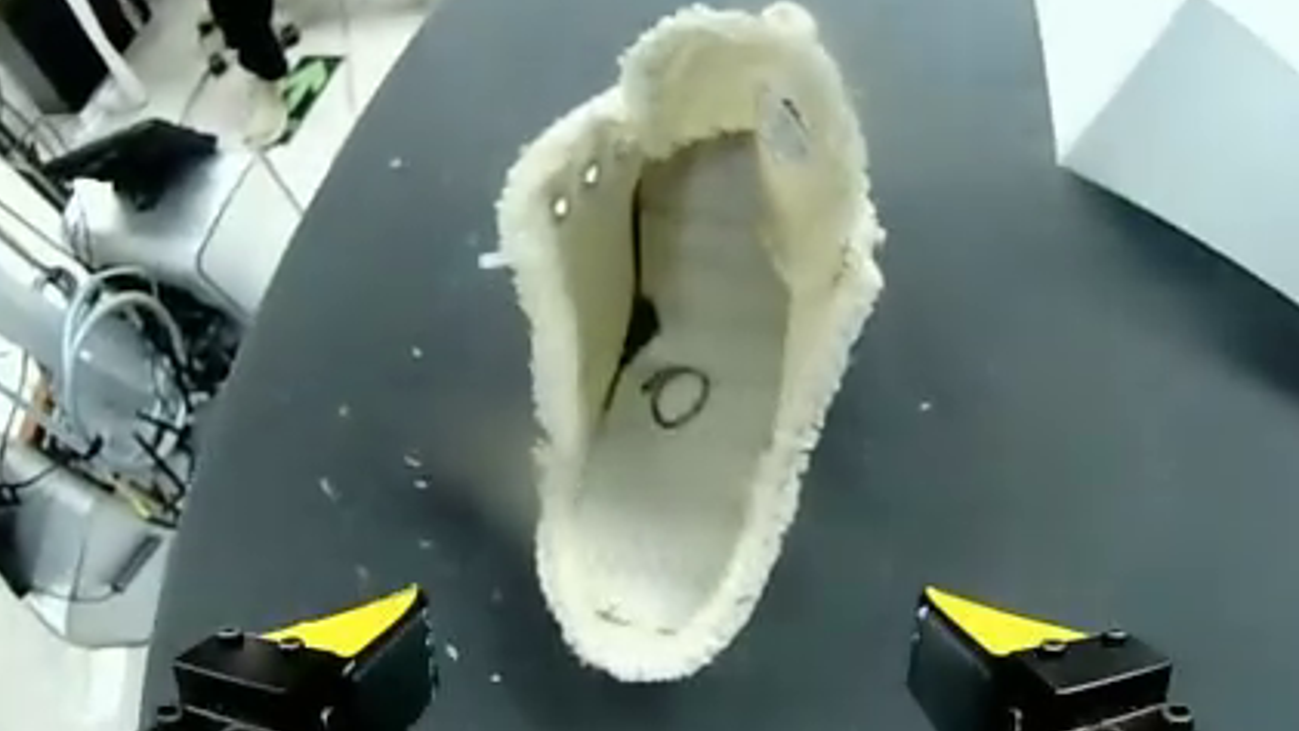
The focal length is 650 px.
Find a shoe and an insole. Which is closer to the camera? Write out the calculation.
Shoe: at (686, 223), depth ≈ 25.8 cm
Insole: at (658, 516), depth ≈ 21.6 cm
Depths: 21.6 < 25.8
Answer: insole
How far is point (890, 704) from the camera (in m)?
0.21
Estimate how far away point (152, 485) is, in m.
0.73
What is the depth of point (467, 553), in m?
0.22
